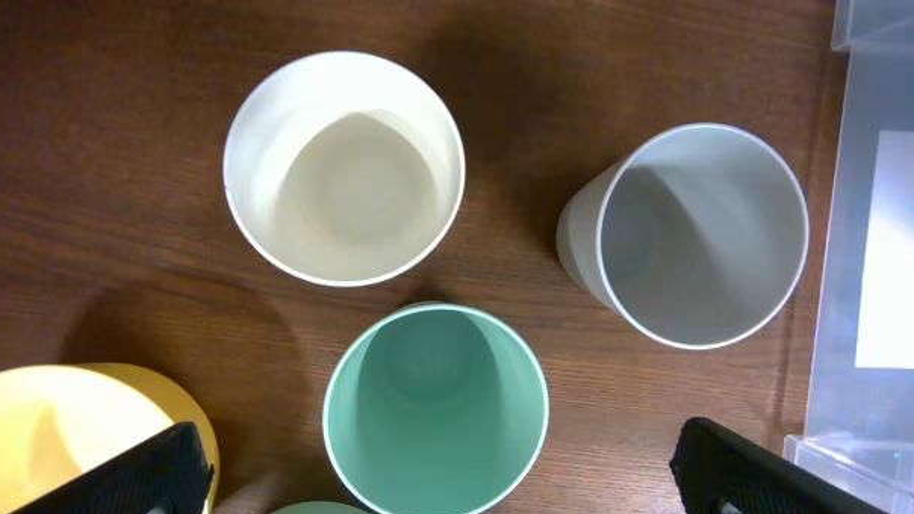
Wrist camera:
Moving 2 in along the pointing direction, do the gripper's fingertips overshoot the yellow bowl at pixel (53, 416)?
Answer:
no
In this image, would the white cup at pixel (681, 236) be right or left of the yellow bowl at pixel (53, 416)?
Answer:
right
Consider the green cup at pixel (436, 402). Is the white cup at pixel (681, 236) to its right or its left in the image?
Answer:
right
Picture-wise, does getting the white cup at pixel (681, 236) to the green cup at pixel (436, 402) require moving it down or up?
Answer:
down
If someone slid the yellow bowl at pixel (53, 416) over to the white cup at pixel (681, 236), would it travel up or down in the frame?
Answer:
up
